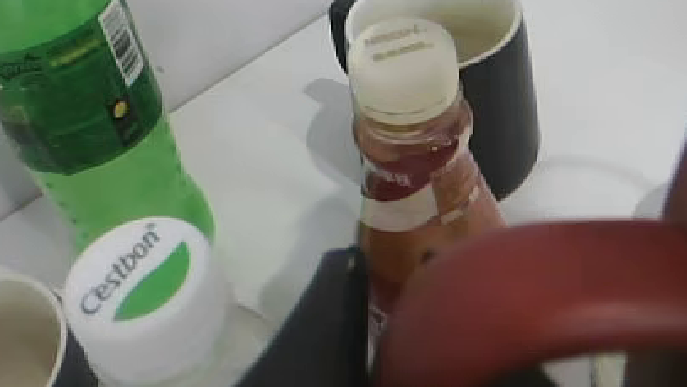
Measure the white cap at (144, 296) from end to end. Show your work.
Real size ≈ 3.4 cm
Edges: (112, 230), (182, 371)
Size in the image = √((182 - 112)² + (371 - 230)²) = 157 px
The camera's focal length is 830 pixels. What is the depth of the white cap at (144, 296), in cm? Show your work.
Distance from the camera = focal length × real size / size in the image = 830 × 3.4 / 157 = 18.0 cm
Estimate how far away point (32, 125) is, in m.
0.303
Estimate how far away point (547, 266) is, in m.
0.073
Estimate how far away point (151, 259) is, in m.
0.178
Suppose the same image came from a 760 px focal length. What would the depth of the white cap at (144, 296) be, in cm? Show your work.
Distance from the camera = focal length × real size / size in the image = 760 × 3.4 / 157 = 16.5 cm
